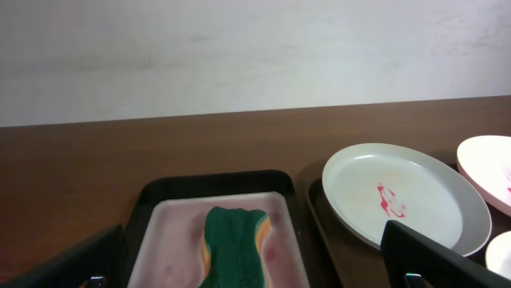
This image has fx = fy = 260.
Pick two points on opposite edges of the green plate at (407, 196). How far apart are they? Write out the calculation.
Actual span ≈ 18.5 cm
Opposite edges: (324, 192), (485, 204)
Span in pixels = √((485 − 324)² + (204 − 192)²) = 161 px
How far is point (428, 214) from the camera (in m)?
0.31
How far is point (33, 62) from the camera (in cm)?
53.9
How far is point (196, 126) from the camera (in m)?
0.57
